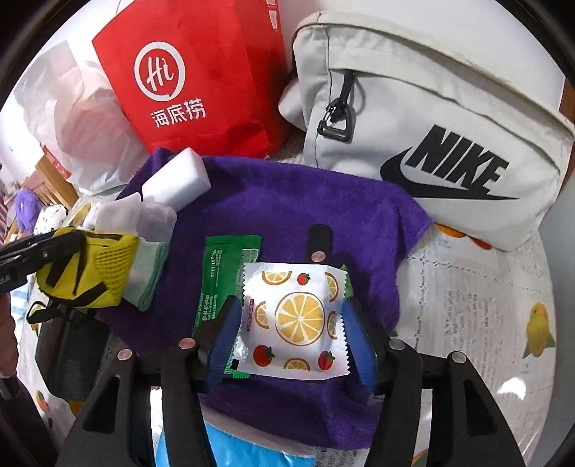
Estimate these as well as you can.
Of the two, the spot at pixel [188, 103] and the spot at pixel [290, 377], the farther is the spot at pixel [188, 103].
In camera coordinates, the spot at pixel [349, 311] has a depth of 10.5 cm.
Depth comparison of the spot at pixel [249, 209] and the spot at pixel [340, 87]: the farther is the spot at pixel [249, 209].
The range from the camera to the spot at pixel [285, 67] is 21.8 cm.
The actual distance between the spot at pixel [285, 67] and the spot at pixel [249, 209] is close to 19.5 cm.
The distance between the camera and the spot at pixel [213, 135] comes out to 23.5 cm.
